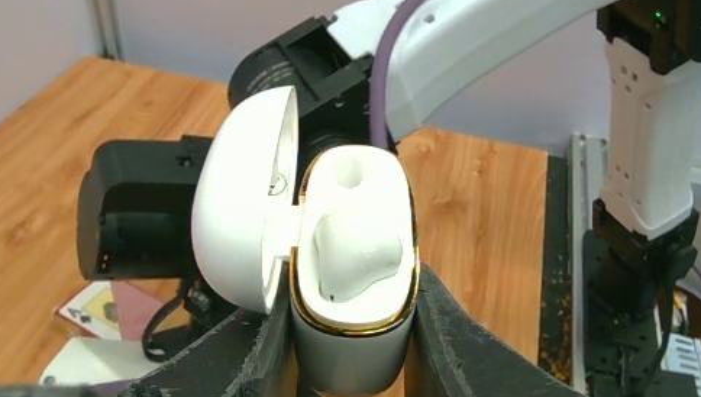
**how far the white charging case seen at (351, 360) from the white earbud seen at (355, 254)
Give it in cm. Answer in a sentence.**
I'd say 1.8 centimeters.

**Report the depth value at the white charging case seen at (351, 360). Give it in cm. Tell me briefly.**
About 10.4 centimeters.

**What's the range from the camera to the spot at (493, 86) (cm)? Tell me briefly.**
Close to 88.6 centimeters.

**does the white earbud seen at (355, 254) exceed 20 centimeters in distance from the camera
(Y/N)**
N

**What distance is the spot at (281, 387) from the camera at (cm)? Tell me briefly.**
About 8.8 centimeters.

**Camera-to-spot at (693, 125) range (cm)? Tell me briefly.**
45.5 centimeters.

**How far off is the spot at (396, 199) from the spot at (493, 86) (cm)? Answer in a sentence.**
I'd say 80.9 centimeters.

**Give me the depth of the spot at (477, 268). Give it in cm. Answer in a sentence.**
It's roughly 68.2 centimeters from the lens.

